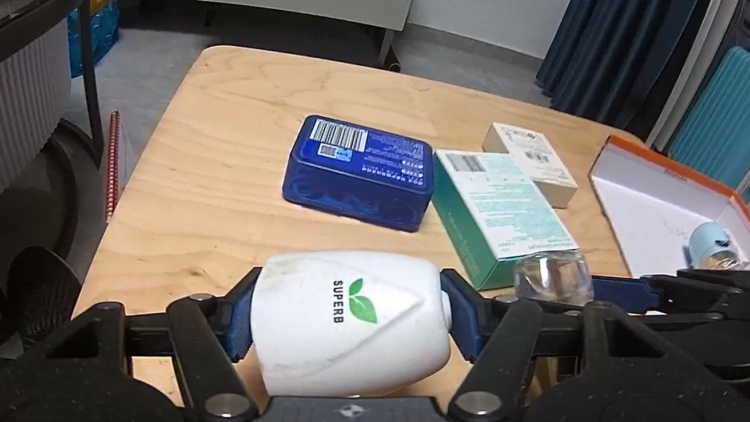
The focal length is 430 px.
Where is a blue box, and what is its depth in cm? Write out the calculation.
Position in the image: (371, 175)
Endpoints: (290, 155), (432, 190)
Size in pixels = √((432 - 290)² + (190 - 155)²) = 146 px
True size ≈ 8.8 cm
Depth = focal length · true size / size in pixels = 430 · 8.8 / 146 = 25.9 cm
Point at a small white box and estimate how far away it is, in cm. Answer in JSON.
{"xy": [533, 152], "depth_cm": 34.2}
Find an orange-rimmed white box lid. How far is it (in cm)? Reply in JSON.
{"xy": [653, 200], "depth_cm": 38.4}
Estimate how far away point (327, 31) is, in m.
1.523
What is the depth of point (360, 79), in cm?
42.7
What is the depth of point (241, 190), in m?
0.267
